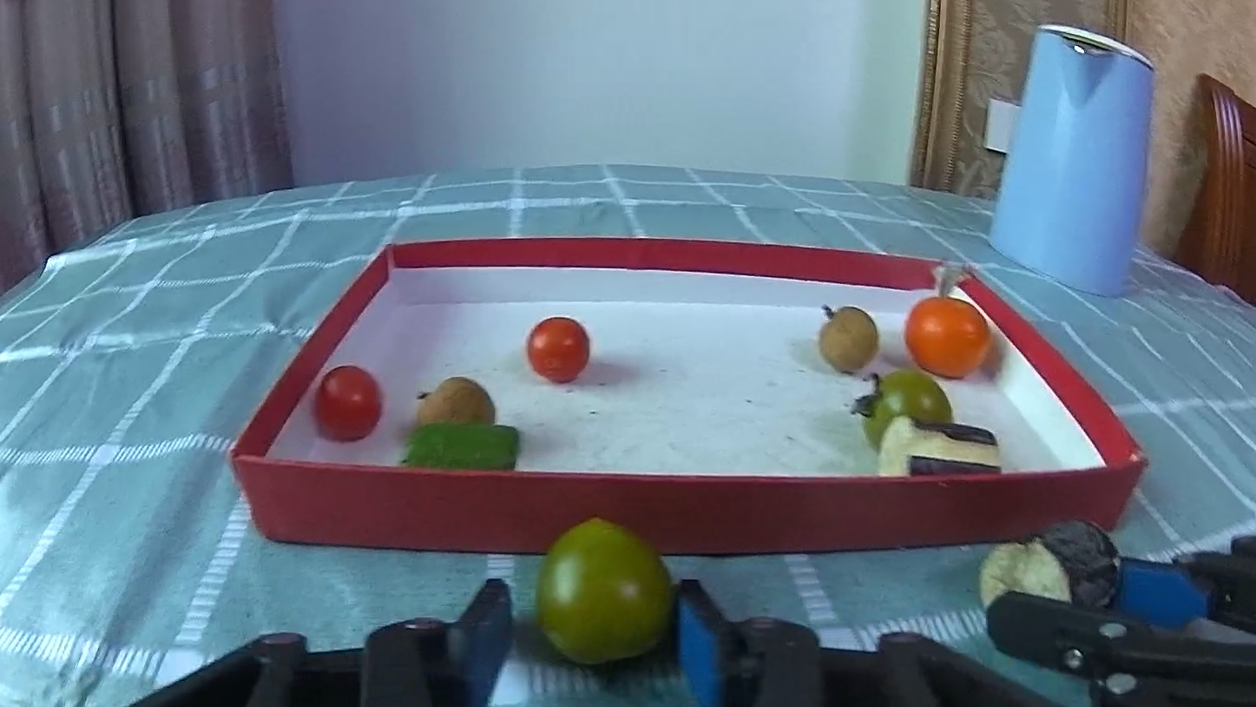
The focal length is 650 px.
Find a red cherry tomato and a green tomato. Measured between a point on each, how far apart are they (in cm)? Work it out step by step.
Red cherry tomato: at (557, 345), depth ≈ 25.5 cm
Green tomato: at (605, 592), depth ≈ 13.8 cm
Difference in the image plane ≈ 7.3 cm
Depth difference = 25.5 − 13.8 = 11.7 cm
Distance = √(difference in the image plane² + depth difference²) = √(7.3² + 11.7²) = 13.8 cm
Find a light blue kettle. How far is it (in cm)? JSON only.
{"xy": [1068, 208], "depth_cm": 42.0}
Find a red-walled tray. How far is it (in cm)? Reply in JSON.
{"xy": [745, 306], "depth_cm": 33.4}
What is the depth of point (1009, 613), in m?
0.150
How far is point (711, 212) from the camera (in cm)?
50.1
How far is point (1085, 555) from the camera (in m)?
0.144
